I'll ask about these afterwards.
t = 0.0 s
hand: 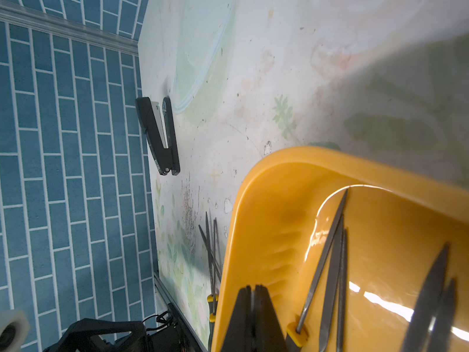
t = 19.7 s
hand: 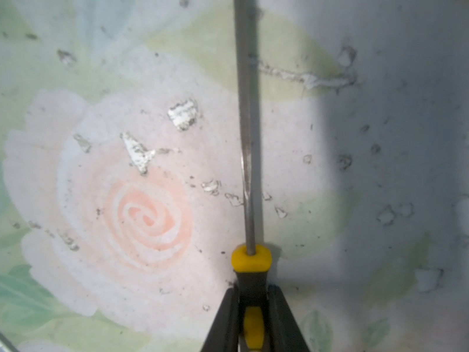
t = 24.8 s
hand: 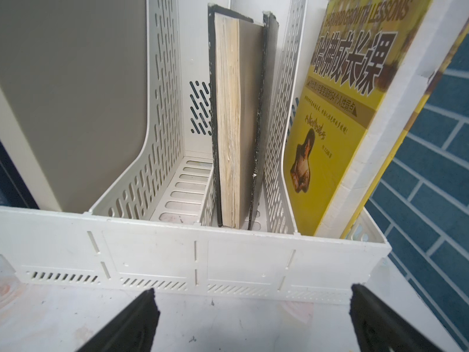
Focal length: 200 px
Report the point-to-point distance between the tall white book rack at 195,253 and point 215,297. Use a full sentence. From the tall white book rack at 195,253 to point 215,297 it is 63 mm.
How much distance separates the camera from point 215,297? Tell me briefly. The distance from the camera to point 215,297 is 203 mm.
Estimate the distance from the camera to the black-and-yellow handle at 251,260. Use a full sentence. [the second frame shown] The camera is separated from the black-and-yellow handle at 251,260 by 83 mm.
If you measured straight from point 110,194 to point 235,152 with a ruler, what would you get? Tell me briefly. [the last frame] As the crow flies, point 110,194 to point 235,152 is 127 mm.
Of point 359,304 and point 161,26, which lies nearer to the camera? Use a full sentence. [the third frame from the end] Comparing how far point 359,304 and point 161,26 are from the camera, the nearer is point 359,304.
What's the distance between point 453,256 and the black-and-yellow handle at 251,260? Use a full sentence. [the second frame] The vector from point 453,256 to the black-and-yellow handle at 251,260 has a length of 95 mm.
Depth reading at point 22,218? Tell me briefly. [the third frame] The camera is separated from point 22,218 by 156 mm.
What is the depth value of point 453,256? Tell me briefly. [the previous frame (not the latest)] From the lens, point 453,256 is about 84 mm away.
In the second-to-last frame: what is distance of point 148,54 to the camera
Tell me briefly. The distance from the camera to point 148,54 is 70 mm.
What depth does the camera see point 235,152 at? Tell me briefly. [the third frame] The z-distance from the camera to point 235,152 is 206 mm.
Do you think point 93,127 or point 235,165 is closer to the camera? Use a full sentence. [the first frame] Of point 93,127 and point 235,165, the one in front from the camera's view is point 235,165.
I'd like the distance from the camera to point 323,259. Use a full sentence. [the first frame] As far as I can tell, point 323,259 is 133 mm from the camera.
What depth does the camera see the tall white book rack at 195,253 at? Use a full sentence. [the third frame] The tall white book rack at 195,253 lies at roughly 175 mm from the camera.
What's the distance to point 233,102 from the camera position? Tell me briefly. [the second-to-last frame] The range from the camera to point 233,102 is 73 mm.
